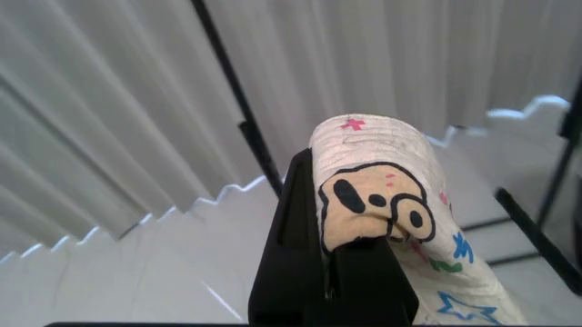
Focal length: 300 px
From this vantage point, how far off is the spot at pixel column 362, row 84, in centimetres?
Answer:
124.4 cm
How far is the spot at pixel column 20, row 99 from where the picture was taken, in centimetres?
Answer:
112.4 cm
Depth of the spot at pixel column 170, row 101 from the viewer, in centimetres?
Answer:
123.1 cm
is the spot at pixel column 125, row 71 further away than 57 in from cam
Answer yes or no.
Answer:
No
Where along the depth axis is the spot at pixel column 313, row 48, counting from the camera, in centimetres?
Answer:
112.8 cm
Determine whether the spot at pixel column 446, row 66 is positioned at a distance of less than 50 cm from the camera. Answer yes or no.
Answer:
No
